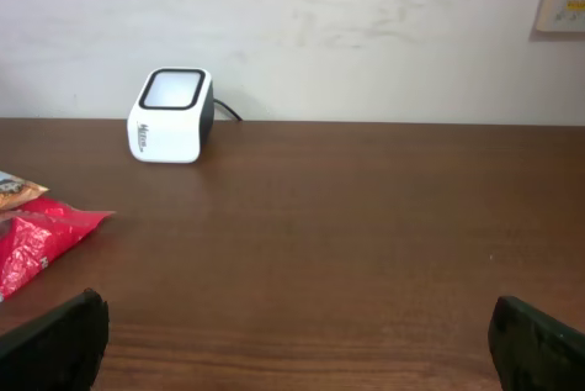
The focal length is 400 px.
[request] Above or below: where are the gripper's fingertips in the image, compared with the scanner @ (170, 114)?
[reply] Below
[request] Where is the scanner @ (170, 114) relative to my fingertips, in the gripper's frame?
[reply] 157 mm to the left, 72 mm down, 397 mm forward
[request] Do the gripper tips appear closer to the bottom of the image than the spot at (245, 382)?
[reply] No
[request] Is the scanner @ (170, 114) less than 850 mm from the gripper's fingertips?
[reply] Yes
